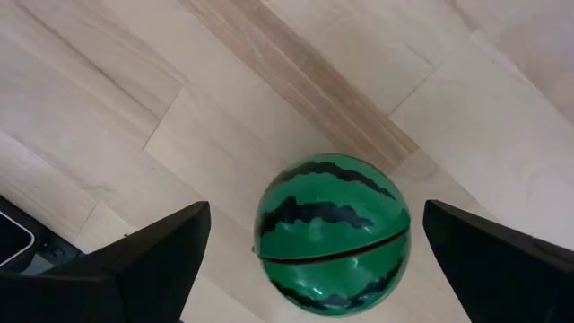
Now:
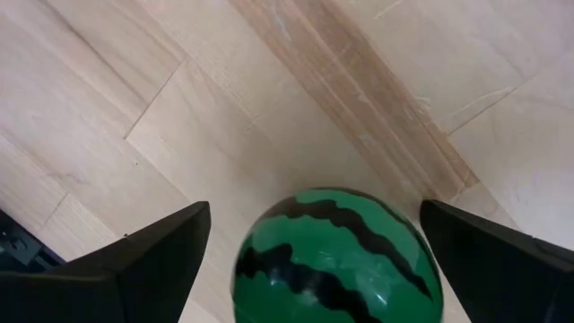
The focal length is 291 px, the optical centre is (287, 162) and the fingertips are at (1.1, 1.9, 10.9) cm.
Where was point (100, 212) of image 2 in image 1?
[125, 214]
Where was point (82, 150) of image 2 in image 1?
[111, 164]
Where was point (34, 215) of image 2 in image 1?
[70, 225]
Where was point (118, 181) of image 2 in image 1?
[140, 185]
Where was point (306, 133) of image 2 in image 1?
[284, 125]
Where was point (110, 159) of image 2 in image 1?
[132, 167]
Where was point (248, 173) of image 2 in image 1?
[244, 164]
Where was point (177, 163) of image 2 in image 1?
[186, 164]
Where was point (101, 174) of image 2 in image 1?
[126, 181]
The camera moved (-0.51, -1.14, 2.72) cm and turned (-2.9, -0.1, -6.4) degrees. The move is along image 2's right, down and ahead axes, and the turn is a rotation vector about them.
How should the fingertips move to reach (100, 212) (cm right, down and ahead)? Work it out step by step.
Same point in image 1: (125, 214)
Lens distortion: small
Without the rotation = (125, 214) rotated by (2.9, 0.1, 6.4) degrees = (123, 181)
Shift in y = 181 − 212 = -31 px
Pixels from centre = 181 − 162 = 19 px
Depth = (focal length × move down − pixels from centre × move ahead) ÷ shift = (291 × (-1.14) − 19 × 2.72) ÷ (-31) = (-331.74 − 51.68) ÷ (-31) = -383.42 ÷ (-31) = 12.4 cm
Right of the camera = (x − centre x) × depth ÷ focal length = (100 − 287) × 12.4 ÷ 291 = -8.0 cm
Down from the camera = (y − centre y) × depth ÷ focal length = (212 − 162) × 12.4 ÷ 291 = 2.1 cm
From the fingertips = (right, down, depth) − fingertips = (-8.0, 2.1, 12.4) − (1.1, 1.9, 10.9) = (-9.1, 0.2, 1.5) cm
Between the fingers? no
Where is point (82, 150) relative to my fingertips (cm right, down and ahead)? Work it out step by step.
Same point in image 1: (111, 164)
Lens distortion: small
Without the rotation = (111, 164) rotated by (2.9, 0.1, 6.4) degrees = (113, 130)
Shift in x = 113 − 82 = 31 px
Pixels from centre = 113 − 287 = -174 px
Depth = (focal length × move right − pixels from centre × move ahead) ÷ shift = (291 × (-0.51) − (-174) × 2.72) ÷ 31 = (-148.41 − (-473.28)) ÷ 31 = 324.87 ÷ 31 = 10.5 cm
Right of the camera = (x − centre x) × depth ÷ focal length = (82 − 287) × 10.5 ÷ 291 = -7.4 cm
Down from the camera = (y − centre y) × depth ÷ focal length = (150 − 162) × 10.5 ÷ 291 = -0.4 cm
From the fingertips = (right, down, depth) − fingertips = (-7.4, -0.4, 10.5) − (1.1, 1.9, 10.9) = (-8.5, -2.3, -0.4) cm
Between the fingers? no
